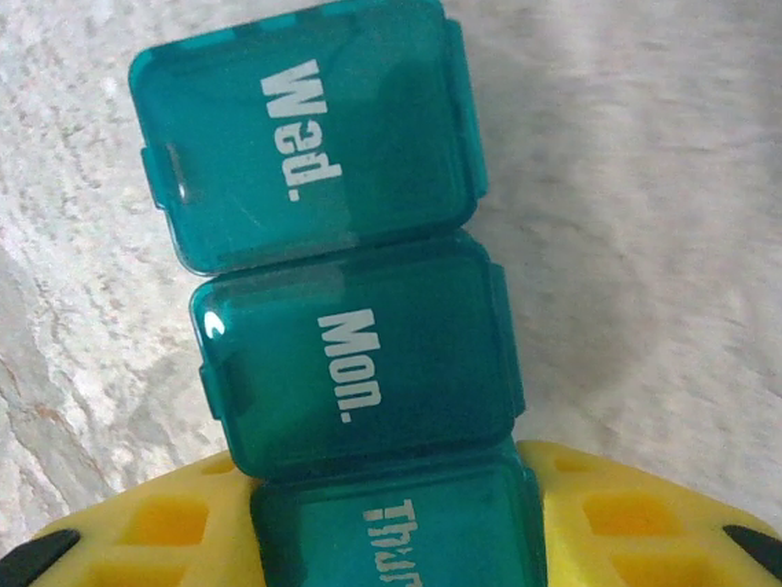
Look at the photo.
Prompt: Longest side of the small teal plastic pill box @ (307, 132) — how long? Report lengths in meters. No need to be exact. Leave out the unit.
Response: 0.04

